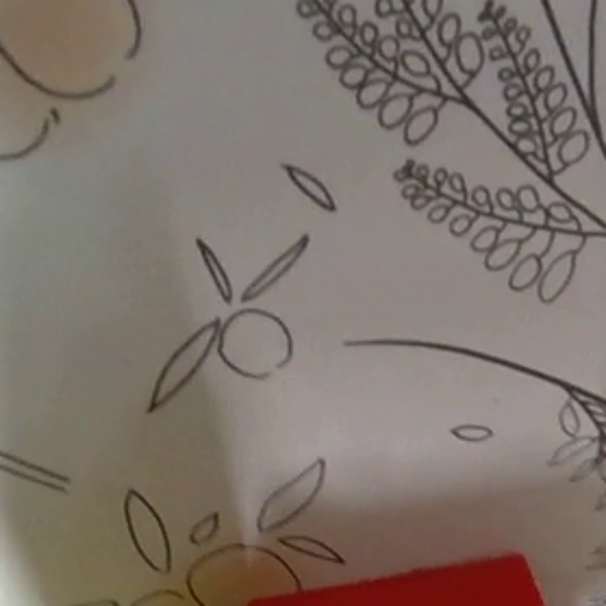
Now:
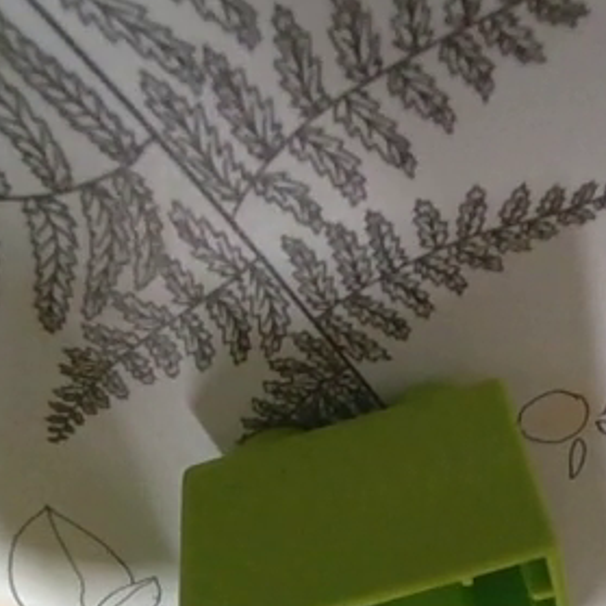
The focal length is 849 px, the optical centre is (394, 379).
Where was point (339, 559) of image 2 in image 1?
out of view
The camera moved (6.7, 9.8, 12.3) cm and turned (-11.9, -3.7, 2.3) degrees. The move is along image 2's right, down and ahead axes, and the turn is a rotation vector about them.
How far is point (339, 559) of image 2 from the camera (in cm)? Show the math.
Match in image 1: out of view, so can't triangulate
Depth by eye ≈ 7.0 cm
